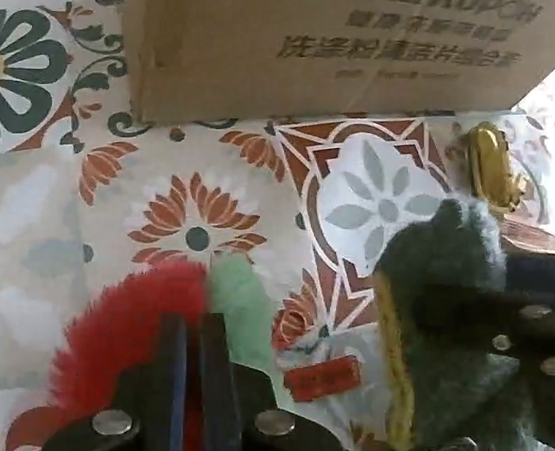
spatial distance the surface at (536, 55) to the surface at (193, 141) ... 7 inches
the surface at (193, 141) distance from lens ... 8 inches
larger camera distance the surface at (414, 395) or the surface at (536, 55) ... The surface at (536, 55)
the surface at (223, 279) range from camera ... 5 inches
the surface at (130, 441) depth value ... 3 inches
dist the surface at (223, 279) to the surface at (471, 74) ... 7 inches
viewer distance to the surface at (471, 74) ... 9 inches
